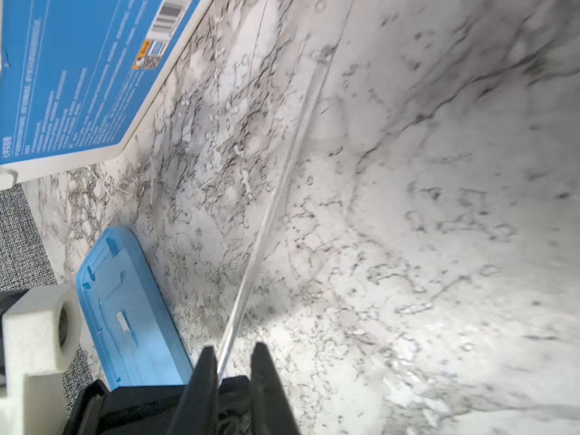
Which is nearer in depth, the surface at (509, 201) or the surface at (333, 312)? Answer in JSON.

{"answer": "surface at (509, 201)"}

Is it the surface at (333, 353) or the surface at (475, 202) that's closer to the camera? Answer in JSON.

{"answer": "surface at (475, 202)"}

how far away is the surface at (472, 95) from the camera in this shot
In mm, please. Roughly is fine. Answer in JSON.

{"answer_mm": 132}

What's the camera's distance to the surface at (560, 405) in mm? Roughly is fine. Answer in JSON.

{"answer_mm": 148}

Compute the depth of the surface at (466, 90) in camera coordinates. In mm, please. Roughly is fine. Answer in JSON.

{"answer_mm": 133}

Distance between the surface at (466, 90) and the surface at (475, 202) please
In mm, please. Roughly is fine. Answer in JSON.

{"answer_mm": 43}

